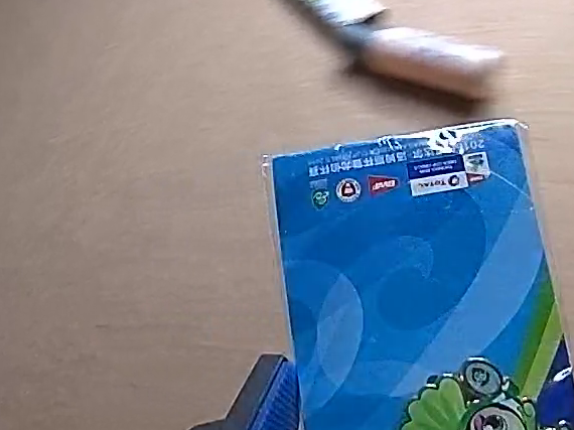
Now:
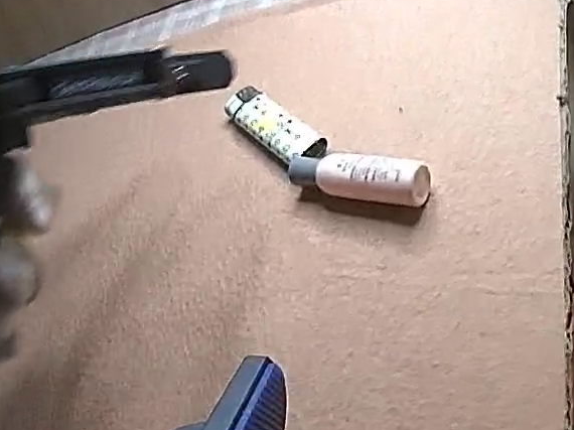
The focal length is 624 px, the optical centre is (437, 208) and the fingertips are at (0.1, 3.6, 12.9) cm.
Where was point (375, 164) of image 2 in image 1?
[440, 45]
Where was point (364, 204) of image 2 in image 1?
[418, 88]
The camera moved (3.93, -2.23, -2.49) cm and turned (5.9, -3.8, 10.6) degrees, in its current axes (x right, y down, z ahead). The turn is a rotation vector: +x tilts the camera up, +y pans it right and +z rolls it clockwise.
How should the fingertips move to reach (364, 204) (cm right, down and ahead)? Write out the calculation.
Match in image 1: (418, 88)
Lens distortion: small
Without the rotation = (418, 88) rotated by (-5.9, 3.8, -10.6) degrees = (444, 155)
Disparity in x = 444 - 364 = 80 px
Pixels from centre = 444 - 437 = 7 px
Depth = (focal length * move right - pixels from centre * move ahead) / disparity = (624 * 3.93 - 7 * (-2.49)) / 80 = (2452.32 - (-17.43)) / 80 = 2469.75 / 80 = 30.9 cm
Right of the camera = (x - centre x) * depth / focal length = (364 - 437) * 30.9 / 624 = -3.6 cm
Down from the camera = (y - centre y) * depth / focal length = (204 - 208) * 30.9 / 624 = -0.2 cm
Offset = (right, down, depth) - fingertips = (-3.6, -0.2, 30.9) - (0.1, 3.6, 12.9) = (-3.7, -3.8, 18.0) cm
Between the fingers? no
